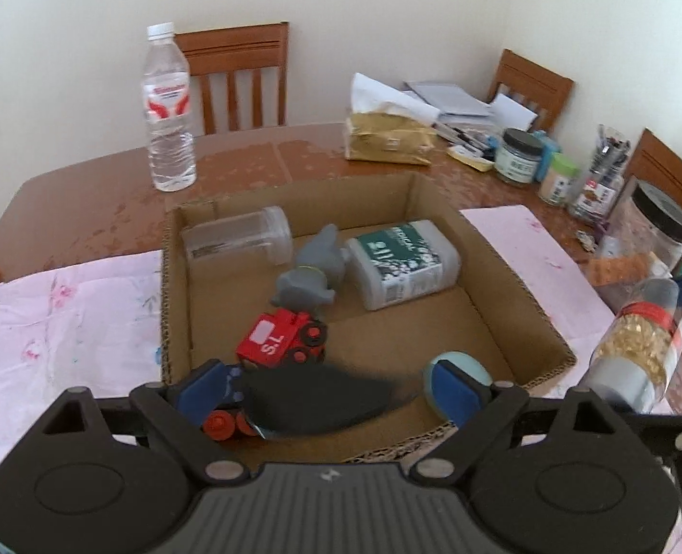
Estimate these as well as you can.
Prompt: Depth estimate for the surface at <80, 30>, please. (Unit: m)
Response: 0.694

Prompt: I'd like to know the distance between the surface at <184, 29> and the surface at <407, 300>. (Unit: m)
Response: 1.124

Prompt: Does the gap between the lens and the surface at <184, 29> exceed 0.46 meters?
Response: yes

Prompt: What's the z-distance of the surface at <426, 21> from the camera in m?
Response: 1.094

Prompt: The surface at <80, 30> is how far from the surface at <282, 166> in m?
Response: 0.984

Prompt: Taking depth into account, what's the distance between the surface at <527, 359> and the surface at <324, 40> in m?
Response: 1.213

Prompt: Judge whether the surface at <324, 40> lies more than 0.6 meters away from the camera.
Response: yes

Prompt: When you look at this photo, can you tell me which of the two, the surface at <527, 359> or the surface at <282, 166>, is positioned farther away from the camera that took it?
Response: surface at <282, 166>

